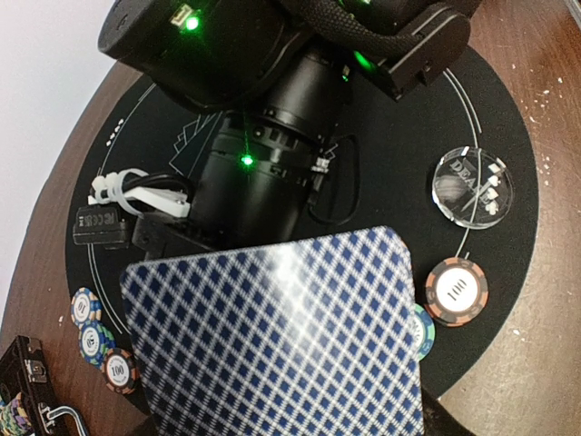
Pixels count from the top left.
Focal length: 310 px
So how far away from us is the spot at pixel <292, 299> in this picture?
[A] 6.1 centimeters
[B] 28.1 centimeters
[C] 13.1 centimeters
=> [A]
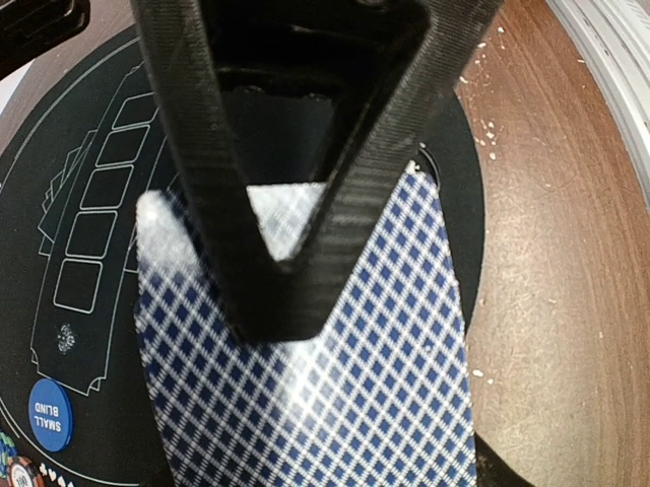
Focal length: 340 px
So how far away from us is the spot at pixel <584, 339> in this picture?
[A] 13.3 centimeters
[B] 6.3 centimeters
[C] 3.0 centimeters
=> [A]
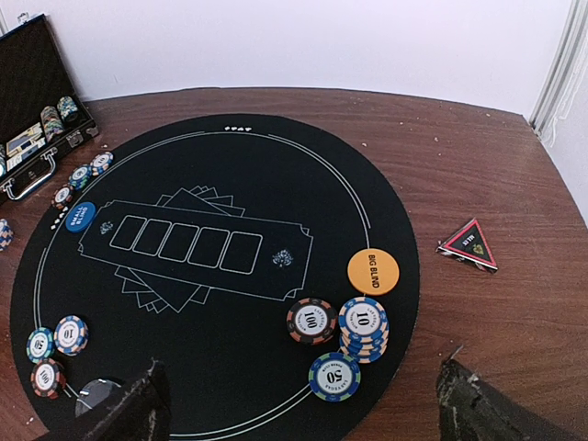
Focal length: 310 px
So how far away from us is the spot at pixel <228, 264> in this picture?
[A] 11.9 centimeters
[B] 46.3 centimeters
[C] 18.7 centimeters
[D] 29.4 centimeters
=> [D]
